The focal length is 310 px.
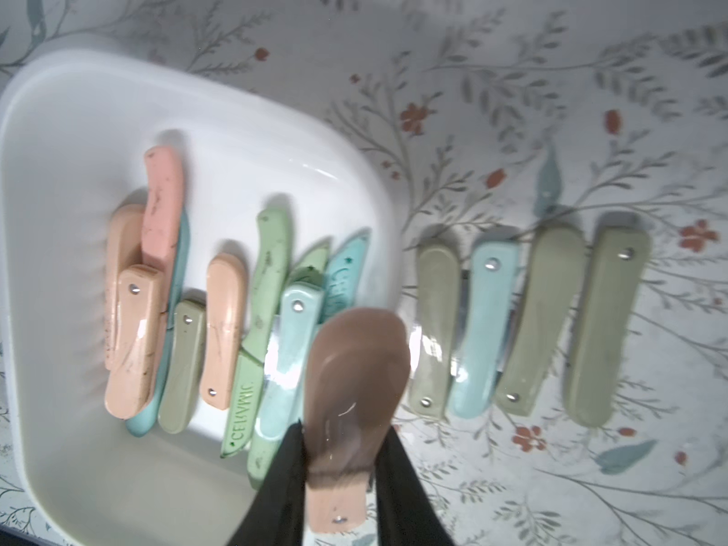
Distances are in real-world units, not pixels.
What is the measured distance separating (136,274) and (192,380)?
2.87 inches

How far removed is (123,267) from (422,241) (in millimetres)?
164

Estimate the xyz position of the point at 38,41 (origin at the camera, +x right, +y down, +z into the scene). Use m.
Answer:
(-0.182, -0.121, 0.157)

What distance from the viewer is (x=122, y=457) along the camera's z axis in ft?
0.634

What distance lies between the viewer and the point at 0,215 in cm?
11.8

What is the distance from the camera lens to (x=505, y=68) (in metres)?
0.139

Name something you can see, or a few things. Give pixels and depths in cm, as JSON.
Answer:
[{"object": "peach-pink folding fruit knife", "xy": [354, 392], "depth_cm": 7.3}]

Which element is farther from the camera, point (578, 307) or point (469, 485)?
point (469, 485)

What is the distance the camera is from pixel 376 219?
0.528 ft

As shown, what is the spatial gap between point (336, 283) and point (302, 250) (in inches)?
1.00

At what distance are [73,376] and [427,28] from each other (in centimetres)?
25.9

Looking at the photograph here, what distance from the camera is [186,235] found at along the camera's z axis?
17.3 cm

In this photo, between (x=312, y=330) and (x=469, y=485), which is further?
(x=469, y=485)

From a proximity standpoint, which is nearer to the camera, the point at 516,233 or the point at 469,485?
the point at 516,233

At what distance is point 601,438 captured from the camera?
18.5cm

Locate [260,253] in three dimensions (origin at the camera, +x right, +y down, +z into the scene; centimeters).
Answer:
(-5.7, -1.0, 16.5)

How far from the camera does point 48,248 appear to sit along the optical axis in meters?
0.139

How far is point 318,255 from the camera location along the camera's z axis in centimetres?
16.4
